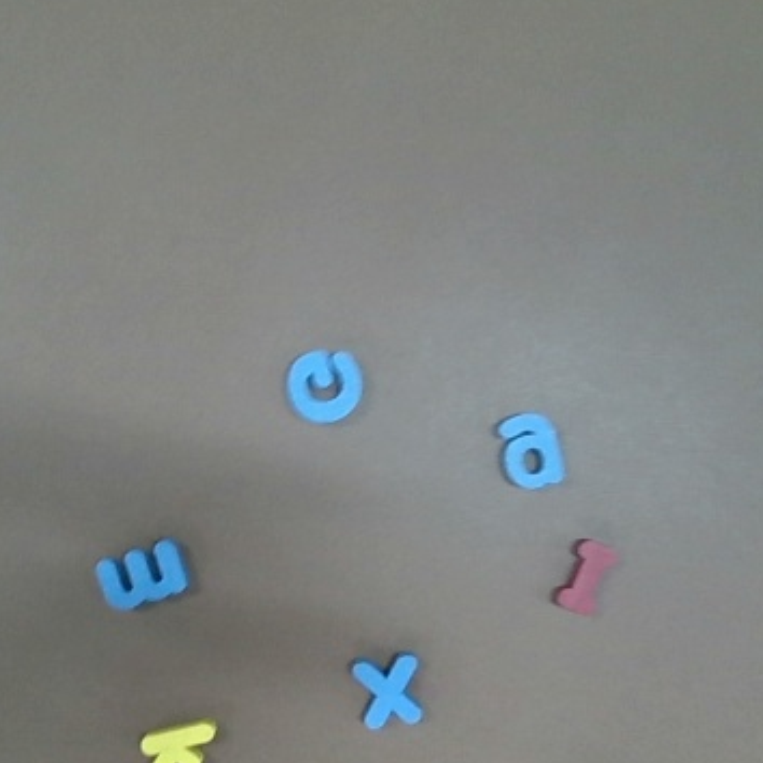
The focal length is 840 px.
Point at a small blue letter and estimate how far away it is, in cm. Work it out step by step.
Position in the image: (134, 587)
Endpoints: (101, 589), (181, 563)
Size in pixels = sqrt((181 - 101)**2 + (589 - 563)**2) = 84 px
Actual size ~ 3.8 cm
Depth = focal length * actual size / size in pixels = 840 * 3.8 / 84 = 38.0 cm
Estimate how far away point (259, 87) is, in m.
0.356
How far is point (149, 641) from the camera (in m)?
0.377
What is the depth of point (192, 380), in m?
0.367
